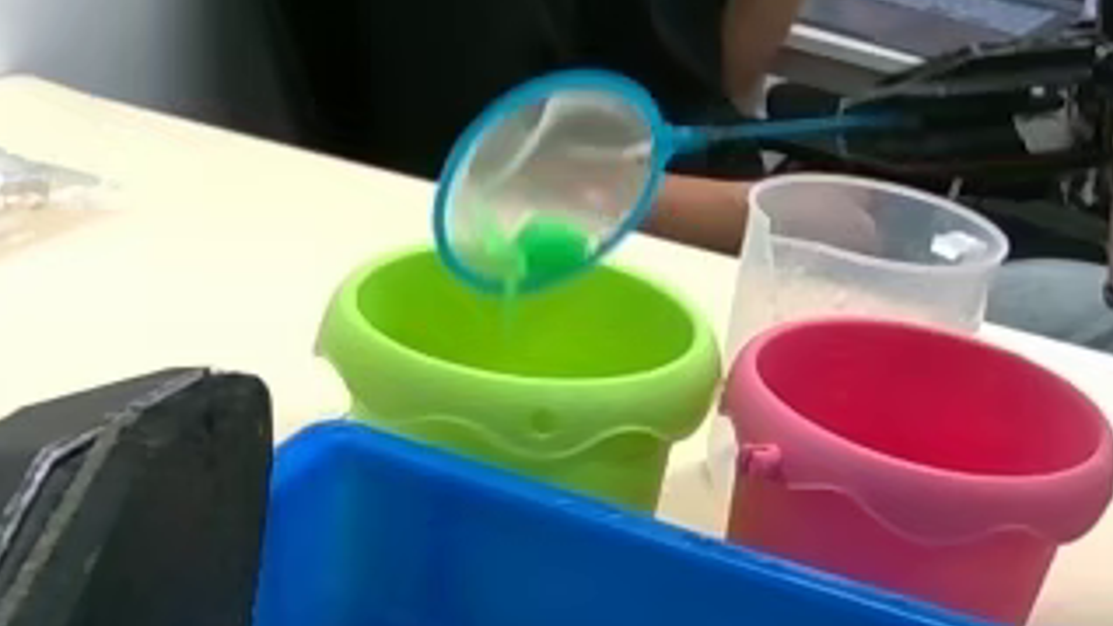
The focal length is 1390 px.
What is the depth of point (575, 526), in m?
0.329
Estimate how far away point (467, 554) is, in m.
0.341
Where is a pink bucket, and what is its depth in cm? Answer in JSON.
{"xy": [897, 480], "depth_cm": 35.2}
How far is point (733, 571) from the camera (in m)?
0.321
